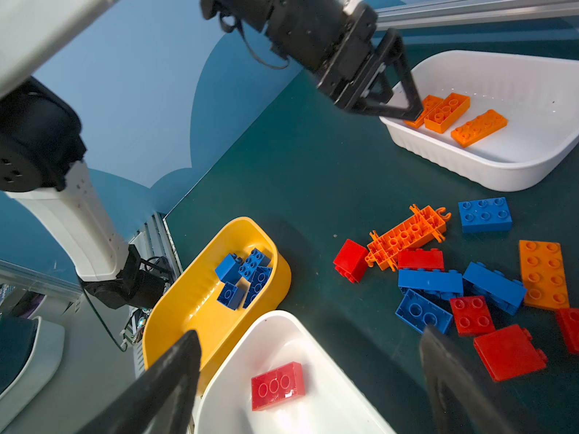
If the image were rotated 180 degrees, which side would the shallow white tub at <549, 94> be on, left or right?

left

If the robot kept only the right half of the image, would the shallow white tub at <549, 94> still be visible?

yes

